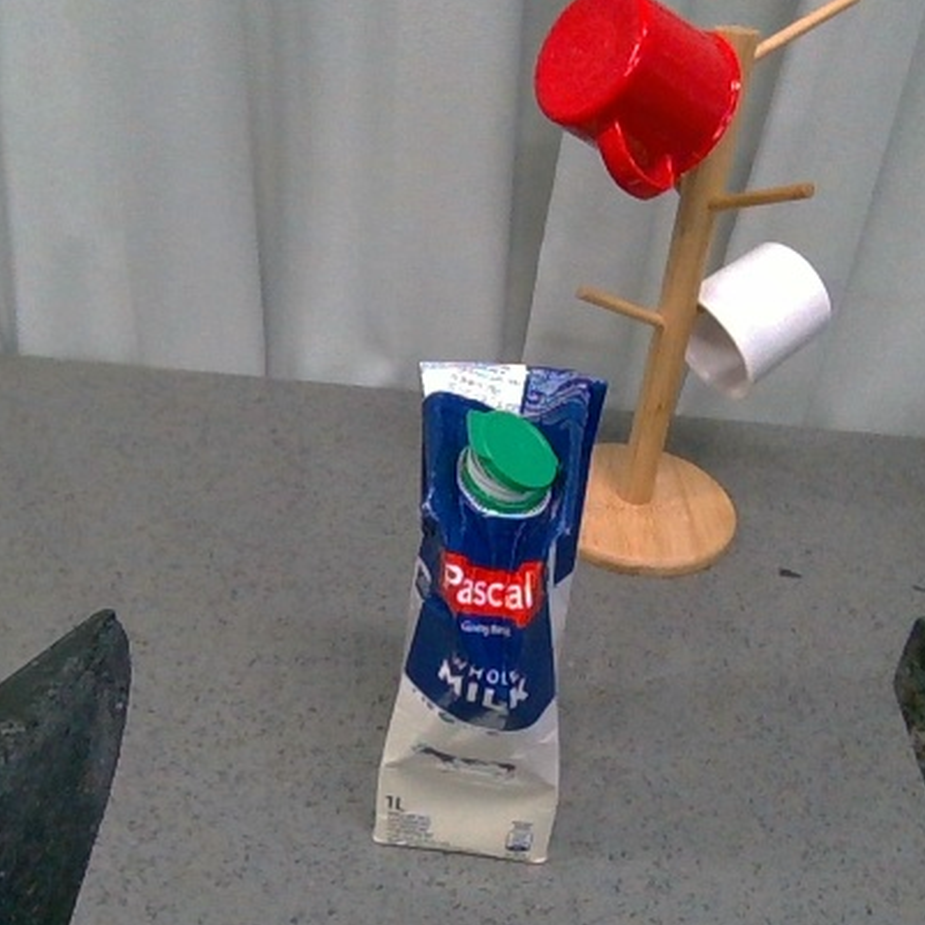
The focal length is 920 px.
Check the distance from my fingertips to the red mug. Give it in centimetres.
36.0 centimetres in a straight line.

